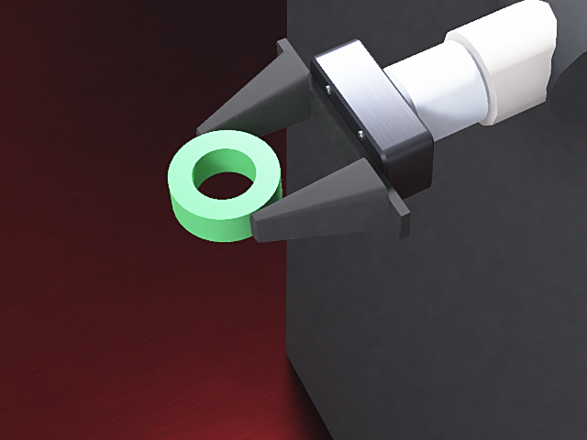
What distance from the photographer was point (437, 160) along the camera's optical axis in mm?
1217

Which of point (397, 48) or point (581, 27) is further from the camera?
point (397, 48)

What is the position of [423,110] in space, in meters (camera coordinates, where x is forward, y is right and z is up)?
(0.747, 0.065, 0.055)

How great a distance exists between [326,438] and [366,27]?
776mm

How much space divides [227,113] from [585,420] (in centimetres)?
49.3

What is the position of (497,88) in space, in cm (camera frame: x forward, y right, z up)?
(75.5, 10.3, 6.6)

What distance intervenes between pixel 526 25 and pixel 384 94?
0.084 meters

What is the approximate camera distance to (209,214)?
72.1 centimetres

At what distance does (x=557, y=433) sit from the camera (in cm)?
118.8

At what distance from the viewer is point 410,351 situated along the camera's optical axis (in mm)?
1468

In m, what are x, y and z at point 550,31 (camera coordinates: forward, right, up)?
(0.762, 0.131, 0.096)

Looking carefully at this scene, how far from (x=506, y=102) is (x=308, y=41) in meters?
0.672

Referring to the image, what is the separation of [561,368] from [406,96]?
17.63 inches

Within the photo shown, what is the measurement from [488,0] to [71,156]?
4.029 feet

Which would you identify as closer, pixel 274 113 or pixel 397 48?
pixel 274 113

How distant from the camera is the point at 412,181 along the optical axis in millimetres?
746

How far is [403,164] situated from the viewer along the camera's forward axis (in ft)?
2.399

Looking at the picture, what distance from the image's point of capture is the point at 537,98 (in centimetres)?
77.3

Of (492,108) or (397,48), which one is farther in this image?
(397,48)

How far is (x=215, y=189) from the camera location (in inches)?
83.82

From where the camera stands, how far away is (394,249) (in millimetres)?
1401
